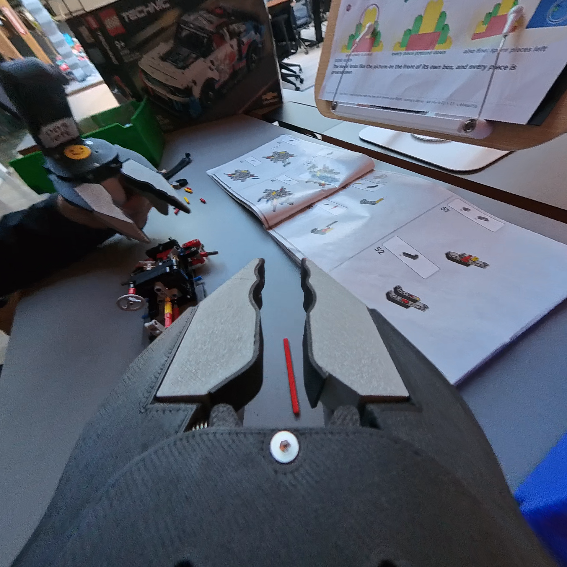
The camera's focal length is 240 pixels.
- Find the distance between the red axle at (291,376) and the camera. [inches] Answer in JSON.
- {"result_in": 7.9}
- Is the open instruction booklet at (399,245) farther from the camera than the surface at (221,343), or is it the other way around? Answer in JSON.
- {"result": "open instruction booklet at (399,245)"}
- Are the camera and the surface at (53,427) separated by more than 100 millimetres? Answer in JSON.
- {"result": true}
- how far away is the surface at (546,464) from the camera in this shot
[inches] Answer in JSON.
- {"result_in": 5.0}
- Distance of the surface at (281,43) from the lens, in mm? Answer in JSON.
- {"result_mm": 3003}
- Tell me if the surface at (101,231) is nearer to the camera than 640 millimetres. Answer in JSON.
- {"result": true}
